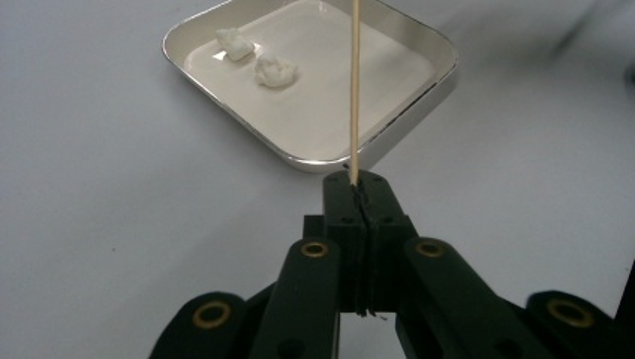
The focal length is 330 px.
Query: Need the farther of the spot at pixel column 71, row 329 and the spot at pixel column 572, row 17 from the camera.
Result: It's the spot at pixel column 572, row 17.
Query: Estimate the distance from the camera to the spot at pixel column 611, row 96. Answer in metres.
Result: Approximately 0.226 m.
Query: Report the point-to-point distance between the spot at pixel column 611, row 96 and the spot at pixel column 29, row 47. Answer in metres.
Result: roughly 0.400 m
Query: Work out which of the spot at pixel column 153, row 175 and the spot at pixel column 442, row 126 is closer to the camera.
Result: The spot at pixel column 153, row 175, it seems.
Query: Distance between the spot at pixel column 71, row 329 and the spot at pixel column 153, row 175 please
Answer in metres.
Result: About 0.074 m, straight-line.
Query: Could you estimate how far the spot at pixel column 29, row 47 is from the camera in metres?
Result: Estimated at 0.215 m.
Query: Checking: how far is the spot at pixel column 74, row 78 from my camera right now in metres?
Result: 0.201 m or so.
